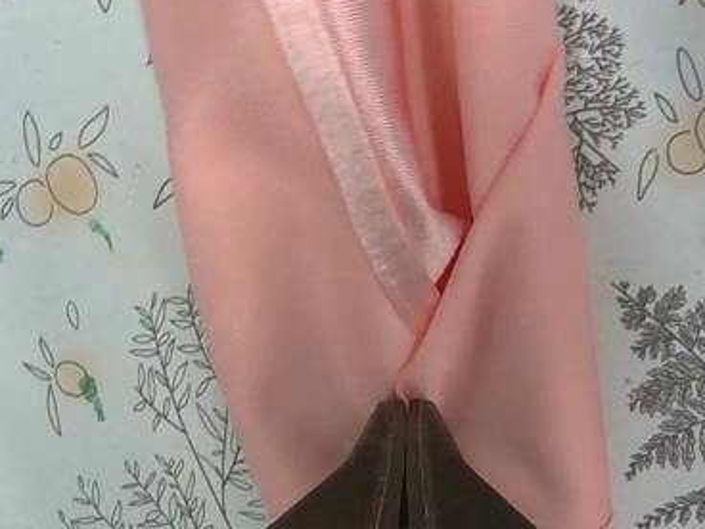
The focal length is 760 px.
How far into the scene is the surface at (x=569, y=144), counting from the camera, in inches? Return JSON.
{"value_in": 5.7}
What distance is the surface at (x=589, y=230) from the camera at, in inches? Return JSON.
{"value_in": 5.7}
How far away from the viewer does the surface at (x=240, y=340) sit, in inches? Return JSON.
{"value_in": 5.7}
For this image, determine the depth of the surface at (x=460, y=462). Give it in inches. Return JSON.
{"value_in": 4.1}
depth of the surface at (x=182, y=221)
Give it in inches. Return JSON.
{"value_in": 5.8}
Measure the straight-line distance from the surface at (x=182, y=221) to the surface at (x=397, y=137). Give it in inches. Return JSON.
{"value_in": 1.7}
